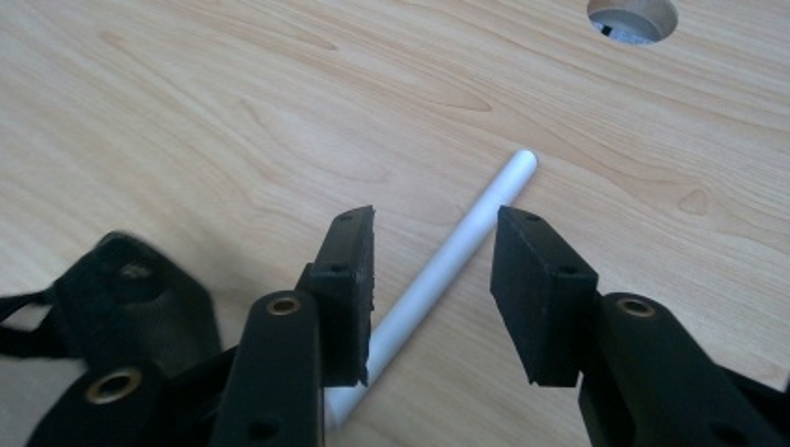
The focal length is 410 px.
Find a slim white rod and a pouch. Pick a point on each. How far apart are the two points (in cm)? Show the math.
Slim white rod: at (466, 228), depth ≈ 17.5 cm
Pouch: at (122, 298), depth ≈ 11.5 cm
Gap in the image plane ≈ 11.1 cm
Depth gap = 17.5 - 11.5 = 6.0 cm
Distance = sqrt(gap in the image plane^2 + depth gap^2) = sqrt(11.1^2 + 6.0^2) = 12.6 cm
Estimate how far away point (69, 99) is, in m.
0.234
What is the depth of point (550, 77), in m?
0.220
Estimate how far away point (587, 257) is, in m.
0.178
